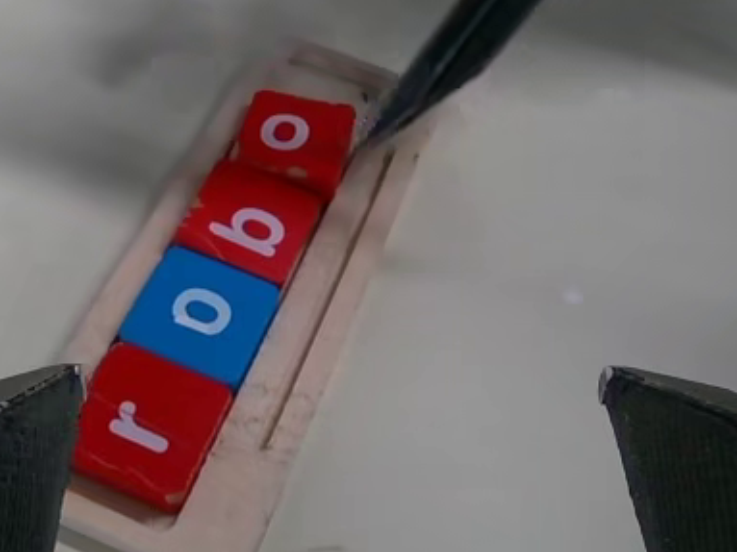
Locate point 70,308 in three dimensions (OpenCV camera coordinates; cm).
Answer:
(-7.2, 0.8, 17.6)

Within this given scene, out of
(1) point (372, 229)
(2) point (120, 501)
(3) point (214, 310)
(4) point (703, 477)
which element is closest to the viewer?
(4) point (703, 477)

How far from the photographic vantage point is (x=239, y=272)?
186mm

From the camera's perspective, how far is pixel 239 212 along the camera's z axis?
0.641ft

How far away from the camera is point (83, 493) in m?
0.152

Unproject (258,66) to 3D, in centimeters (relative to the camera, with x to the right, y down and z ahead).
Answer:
(-3.4, -6.4, 23.5)

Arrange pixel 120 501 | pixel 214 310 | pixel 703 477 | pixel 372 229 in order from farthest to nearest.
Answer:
1. pixel 372 229
2. pixel 214 310
3. pixel 120 501
4. pixel 703 477

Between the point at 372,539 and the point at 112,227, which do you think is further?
the point at 112,227

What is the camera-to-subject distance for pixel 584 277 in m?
0.221

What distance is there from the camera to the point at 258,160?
20.5 centimetres

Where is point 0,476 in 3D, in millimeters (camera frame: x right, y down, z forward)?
(-36, 20, 70)

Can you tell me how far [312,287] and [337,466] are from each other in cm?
4.7

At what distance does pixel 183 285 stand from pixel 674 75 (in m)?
0.193

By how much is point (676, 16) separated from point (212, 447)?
0.242 m

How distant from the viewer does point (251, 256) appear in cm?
18.9

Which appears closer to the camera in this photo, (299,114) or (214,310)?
(214,310)

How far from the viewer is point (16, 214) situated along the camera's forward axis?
18.6 cm

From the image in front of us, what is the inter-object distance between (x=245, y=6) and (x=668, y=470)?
0.206m

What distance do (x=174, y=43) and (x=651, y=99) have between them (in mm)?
158

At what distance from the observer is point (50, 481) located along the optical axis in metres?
0.084

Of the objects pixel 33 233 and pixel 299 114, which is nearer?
pixel 33 233

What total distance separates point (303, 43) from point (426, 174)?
0.195ft

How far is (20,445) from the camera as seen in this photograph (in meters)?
0.075
